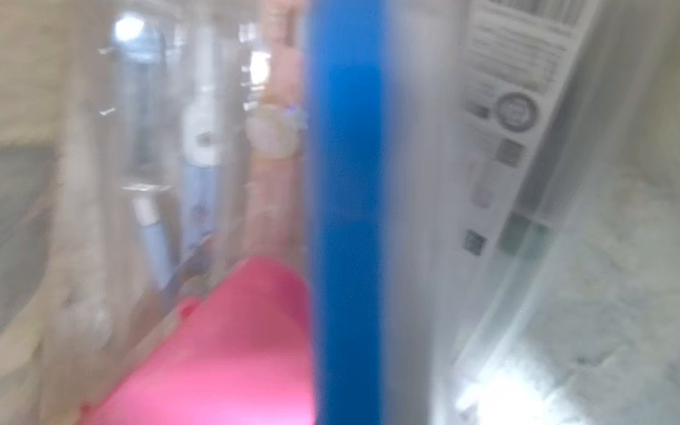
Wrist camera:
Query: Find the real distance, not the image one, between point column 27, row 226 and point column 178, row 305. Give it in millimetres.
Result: In the real scene, point column 27, row 226 and point column 178, row 305 are separated by 47 millimeters, point to point.
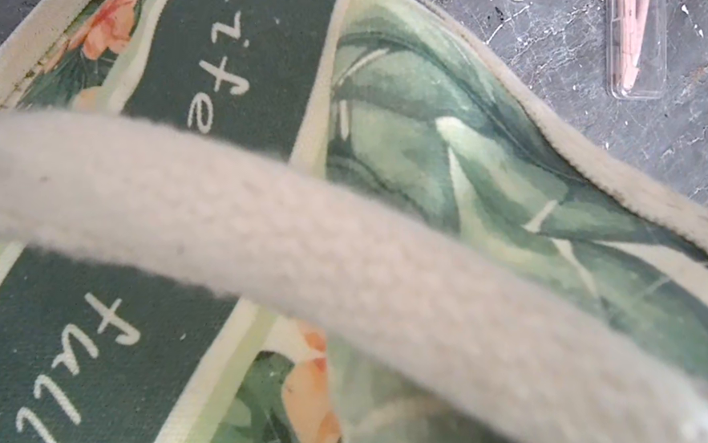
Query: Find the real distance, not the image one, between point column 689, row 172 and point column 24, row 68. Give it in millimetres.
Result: In the real scene, point column 689, row 172 and point column 24, row 68 are separated by 453 millimeters, point to point.
